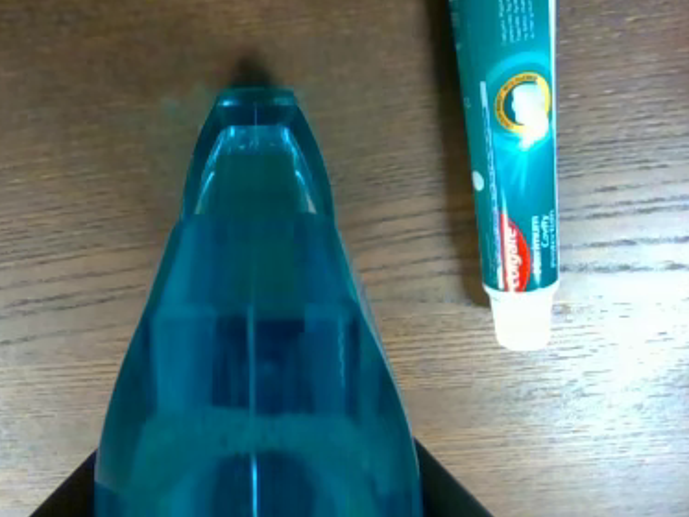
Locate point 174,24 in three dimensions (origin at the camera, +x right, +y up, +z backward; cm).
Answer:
(-4.7, 6.4, -16.0)

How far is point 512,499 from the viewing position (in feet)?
0.823

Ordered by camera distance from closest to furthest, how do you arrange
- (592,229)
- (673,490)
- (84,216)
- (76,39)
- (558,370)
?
1. (76,39)
2. (84,216)
3. (592,229)
4. (558,370)
5. (673,490)

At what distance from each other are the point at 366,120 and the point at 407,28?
27 millimetres

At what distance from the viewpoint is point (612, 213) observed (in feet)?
0.660

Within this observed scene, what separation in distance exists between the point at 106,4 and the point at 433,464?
14.3cm

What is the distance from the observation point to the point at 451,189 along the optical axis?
19.1 centimetres

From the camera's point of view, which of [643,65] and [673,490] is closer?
[643,65]

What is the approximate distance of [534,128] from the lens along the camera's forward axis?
0.166 metres

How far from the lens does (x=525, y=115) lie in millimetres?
164

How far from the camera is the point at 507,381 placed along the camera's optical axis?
0.225m

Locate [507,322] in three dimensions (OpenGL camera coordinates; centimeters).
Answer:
(4.9, -2.0, -19.4)

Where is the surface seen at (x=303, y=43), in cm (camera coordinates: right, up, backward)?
(-1.2, 6.0, -16.7)

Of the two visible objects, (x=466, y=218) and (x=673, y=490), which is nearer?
(x=466, y=218)

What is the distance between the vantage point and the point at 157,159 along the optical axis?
0.573ft

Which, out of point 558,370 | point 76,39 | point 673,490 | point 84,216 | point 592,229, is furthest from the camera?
point 673,490

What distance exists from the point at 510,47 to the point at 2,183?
0.491ft

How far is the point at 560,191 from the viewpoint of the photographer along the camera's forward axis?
0.642 feet

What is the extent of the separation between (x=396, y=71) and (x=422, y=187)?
0.036 metres

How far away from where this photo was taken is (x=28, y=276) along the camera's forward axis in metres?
0.184

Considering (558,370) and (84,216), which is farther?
(558,370)

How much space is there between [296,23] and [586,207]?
0.107m
